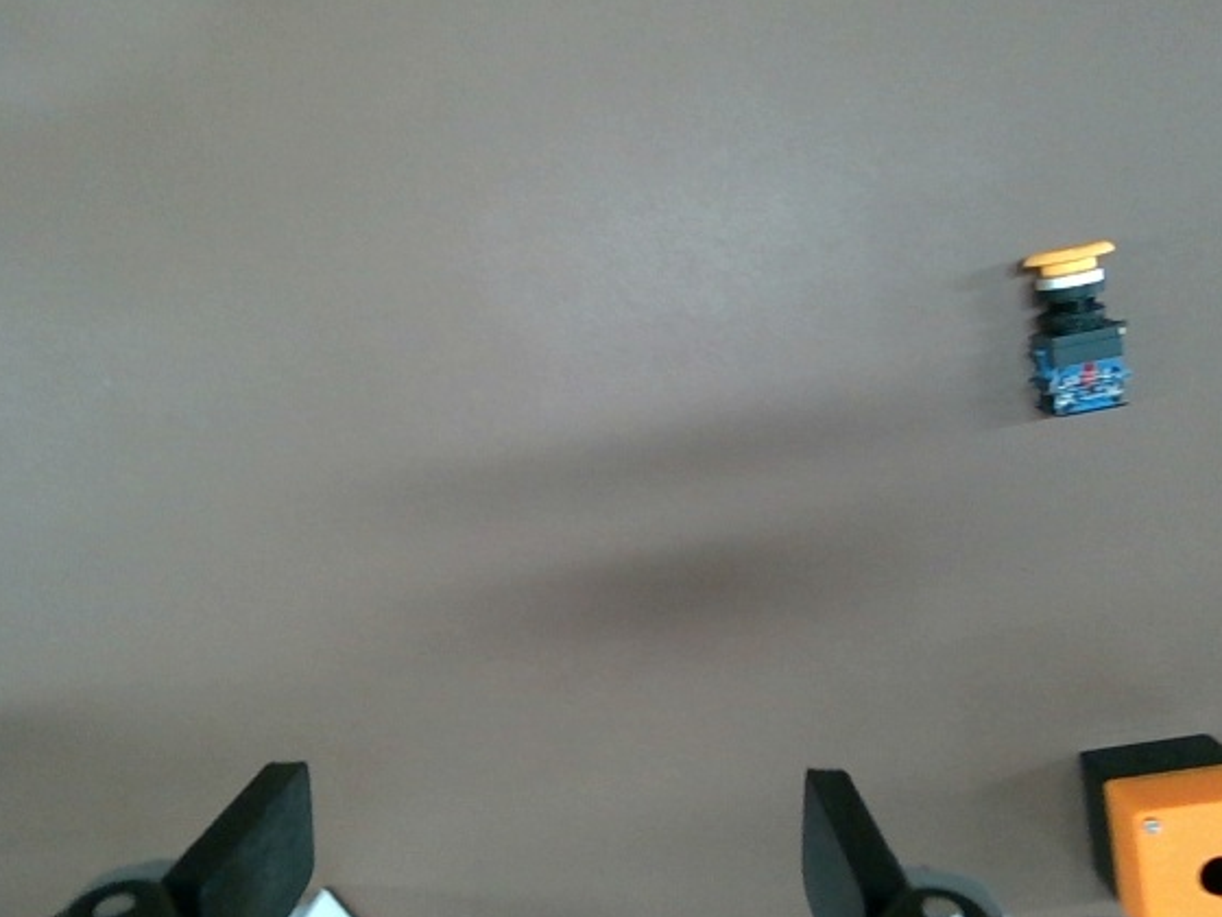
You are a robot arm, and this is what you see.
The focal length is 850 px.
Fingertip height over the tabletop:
0.31 m.
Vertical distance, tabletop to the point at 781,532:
0.00 m.
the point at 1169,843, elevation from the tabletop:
0.06 m.
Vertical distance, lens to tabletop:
0.46 m.
